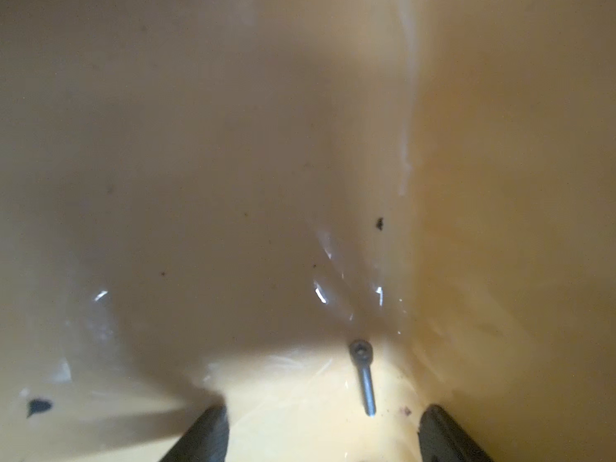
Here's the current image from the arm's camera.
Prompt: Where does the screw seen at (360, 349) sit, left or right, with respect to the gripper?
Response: right

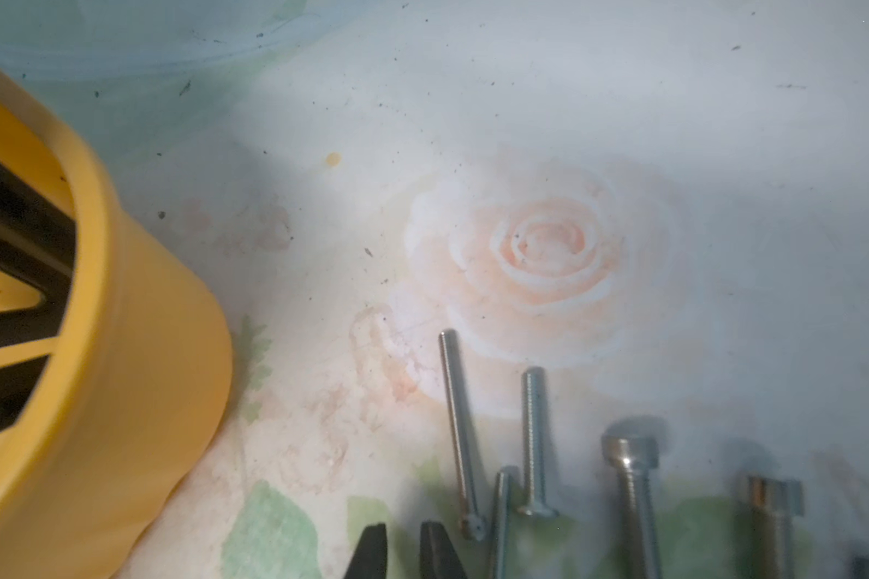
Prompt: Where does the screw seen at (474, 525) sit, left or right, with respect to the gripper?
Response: right

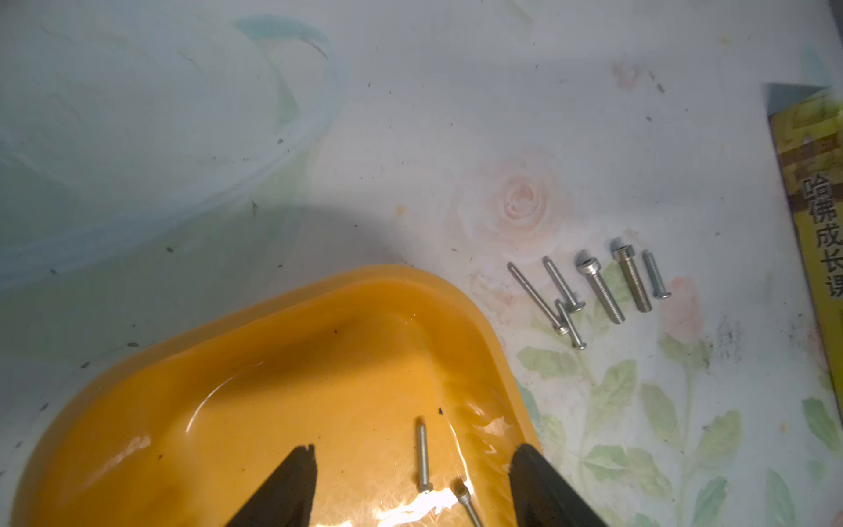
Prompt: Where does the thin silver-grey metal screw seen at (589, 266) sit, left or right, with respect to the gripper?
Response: right

